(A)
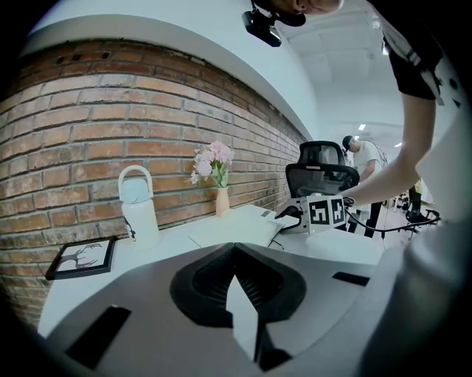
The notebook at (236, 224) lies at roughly 0.404 m from the camera.
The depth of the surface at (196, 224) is 0.395 m.
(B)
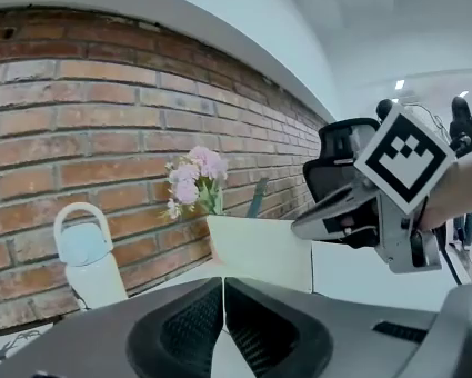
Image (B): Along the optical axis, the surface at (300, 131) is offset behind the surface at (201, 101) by 0.606 m.
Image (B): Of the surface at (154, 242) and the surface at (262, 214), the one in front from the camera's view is the surface at (154, 242).
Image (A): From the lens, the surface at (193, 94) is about 0.344 m away.
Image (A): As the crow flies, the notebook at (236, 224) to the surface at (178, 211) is 0.219 m.
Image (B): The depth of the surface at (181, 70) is 0.421 m.
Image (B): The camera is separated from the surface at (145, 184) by 0.342 m.
